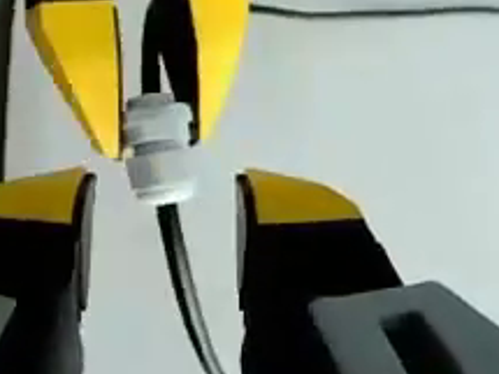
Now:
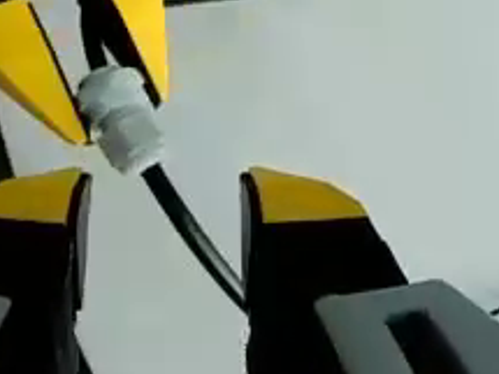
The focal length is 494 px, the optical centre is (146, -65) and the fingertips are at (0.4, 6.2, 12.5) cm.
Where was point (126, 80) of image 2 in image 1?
[176, 115]
